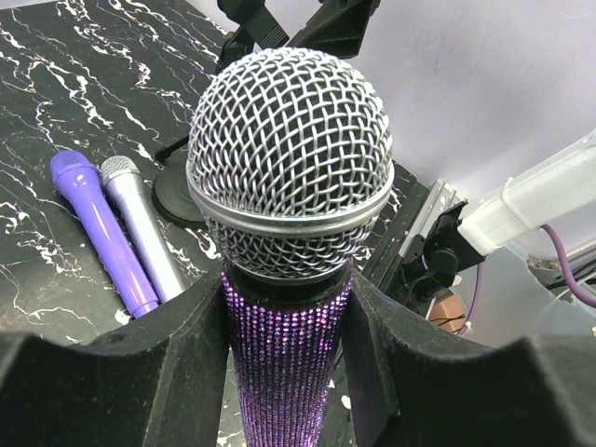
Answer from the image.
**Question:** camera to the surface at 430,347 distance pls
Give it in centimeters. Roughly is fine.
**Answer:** The surface at 430,347 is at a depth of 6 cm.

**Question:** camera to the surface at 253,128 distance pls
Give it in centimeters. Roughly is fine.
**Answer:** The surface at 253,128 is at a depth of 8 cm.

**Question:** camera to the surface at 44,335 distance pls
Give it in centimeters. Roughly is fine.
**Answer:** The surface at 44,335 is at a depth of 36 cm.

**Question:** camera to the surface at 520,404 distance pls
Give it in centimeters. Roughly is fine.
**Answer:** The surface at 520,404 is at a depth of 4 cm.

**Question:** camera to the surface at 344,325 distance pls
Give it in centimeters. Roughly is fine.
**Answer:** The surface at 344,325 is at a depth of 13 cm.

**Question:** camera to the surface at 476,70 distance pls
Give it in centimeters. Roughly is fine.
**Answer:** The surface at 476,70 is at a depth of 61 cm.

